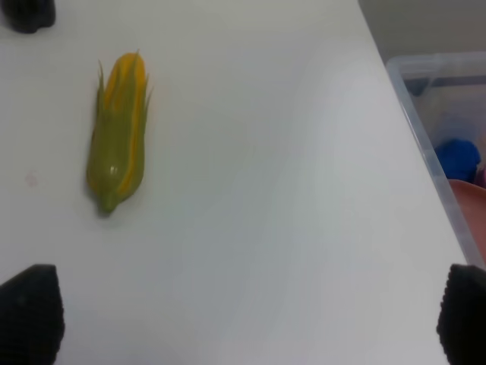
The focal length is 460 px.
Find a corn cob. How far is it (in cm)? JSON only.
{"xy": [118, 152], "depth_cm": 41.4}
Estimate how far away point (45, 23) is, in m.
0.56
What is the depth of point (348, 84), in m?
0.53
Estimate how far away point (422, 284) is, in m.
0.39
